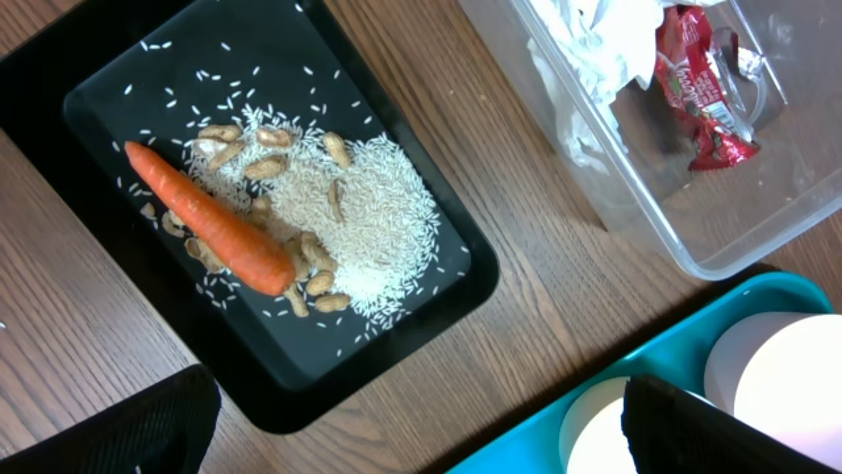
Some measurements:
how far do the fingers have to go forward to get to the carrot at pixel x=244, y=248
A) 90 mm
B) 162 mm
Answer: B
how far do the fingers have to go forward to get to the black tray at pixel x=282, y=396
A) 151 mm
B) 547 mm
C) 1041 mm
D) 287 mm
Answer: A
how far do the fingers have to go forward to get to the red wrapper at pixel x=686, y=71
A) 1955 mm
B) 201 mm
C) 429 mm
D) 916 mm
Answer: B
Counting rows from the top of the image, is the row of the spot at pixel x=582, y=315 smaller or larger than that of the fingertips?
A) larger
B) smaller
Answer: B
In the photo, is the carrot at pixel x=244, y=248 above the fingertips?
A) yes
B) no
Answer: A
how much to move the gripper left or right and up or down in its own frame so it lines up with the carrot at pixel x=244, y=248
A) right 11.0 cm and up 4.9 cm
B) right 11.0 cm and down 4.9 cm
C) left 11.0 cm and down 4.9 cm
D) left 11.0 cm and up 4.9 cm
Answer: C
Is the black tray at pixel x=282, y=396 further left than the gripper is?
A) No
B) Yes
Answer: B
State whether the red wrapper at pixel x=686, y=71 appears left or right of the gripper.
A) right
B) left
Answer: A
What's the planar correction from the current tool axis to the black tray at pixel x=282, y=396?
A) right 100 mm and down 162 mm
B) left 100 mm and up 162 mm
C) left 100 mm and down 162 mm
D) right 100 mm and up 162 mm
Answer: C
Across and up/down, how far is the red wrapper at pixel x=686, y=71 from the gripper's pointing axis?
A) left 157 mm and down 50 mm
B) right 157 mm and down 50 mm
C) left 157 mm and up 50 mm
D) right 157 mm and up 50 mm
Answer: D
